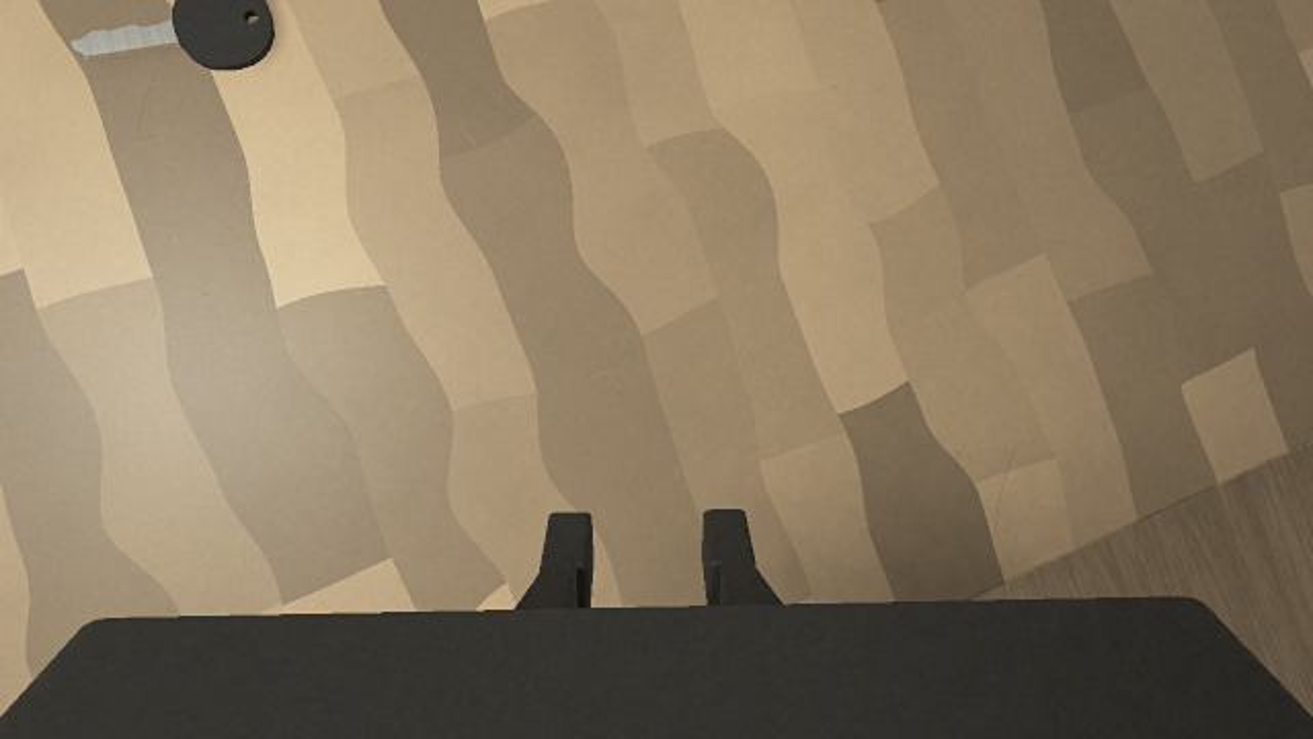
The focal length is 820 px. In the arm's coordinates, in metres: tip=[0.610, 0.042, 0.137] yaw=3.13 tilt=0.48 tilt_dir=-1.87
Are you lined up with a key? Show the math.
Key: at (197, 33)
Spot straight below the gripper: (586, 475)
Offset right in the picture ≈ -0.118 m
Offset up in the picture ≈ 0.138 m
Picture right, in the arm's axes = (cos(yaw), sin(yaw)) = (cos(3.13), sin(3.13)) = (-1.000, 0.012)
Picture up, in the arm's axes = (-sin(yaw), cos(yaw)) = (-0.012, -1.000)
Move = offset right × picture right + offset up × picture up = -0.118 × (-1.000, 0.012) + 0.138 × (-0.012, -1.000) = (0.116, -0.139) m
Target = tip + move = (0.610, 0.042) + (0.116, -0.139) = (0.726, -0.097) m
Distance to move = √(0.116² + (-0.139)²) = 0.181 m
Lined up (within 0.02 m)? 0.181 ≥ 0.02, so no
